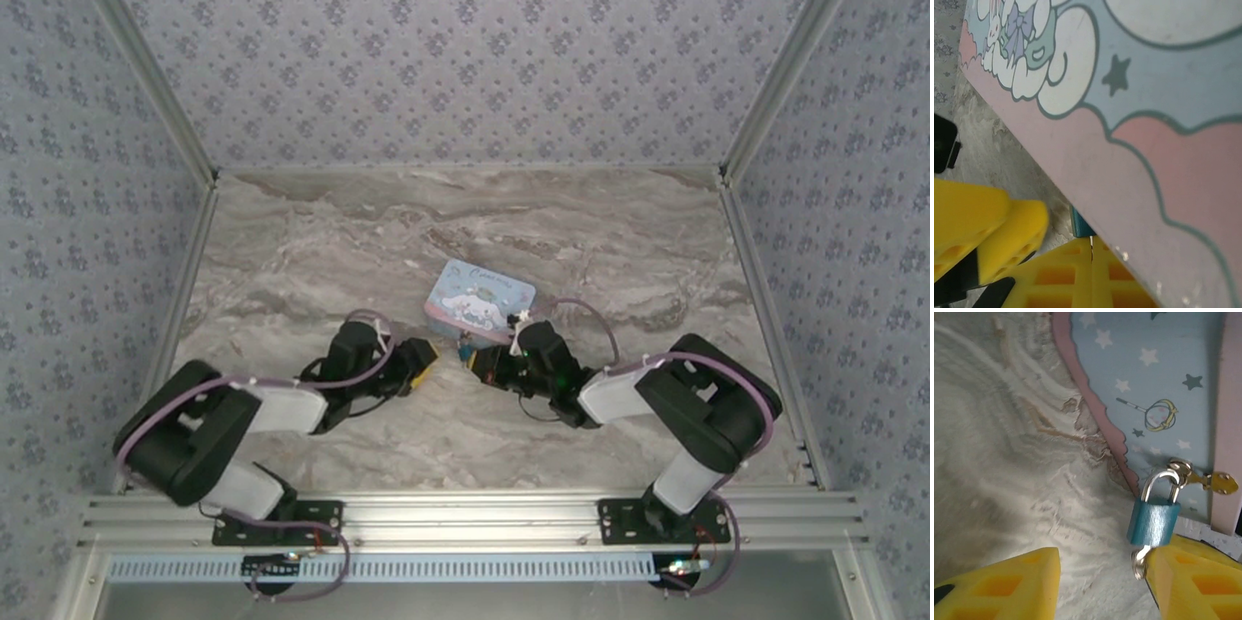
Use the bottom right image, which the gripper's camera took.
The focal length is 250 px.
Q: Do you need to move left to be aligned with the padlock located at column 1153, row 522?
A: Nope
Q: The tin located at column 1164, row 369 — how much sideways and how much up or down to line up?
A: Along its own axes, the gripper should go toward the tin located at column 1164, row 369 by 1.9 cm right and 6.5 cm up.
